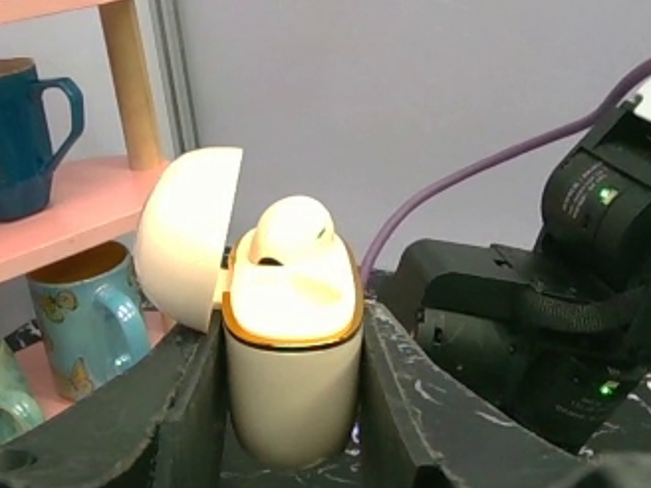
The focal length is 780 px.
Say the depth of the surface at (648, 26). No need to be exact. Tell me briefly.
Somewhere near 72 cm.
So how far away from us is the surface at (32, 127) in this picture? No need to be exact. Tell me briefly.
Roughly 56 cm.
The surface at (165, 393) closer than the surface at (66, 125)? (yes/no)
yes
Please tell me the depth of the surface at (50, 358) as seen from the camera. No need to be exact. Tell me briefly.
Roughly 63 cm from the viewpoint.
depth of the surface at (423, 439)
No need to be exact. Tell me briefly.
8 cm or so.
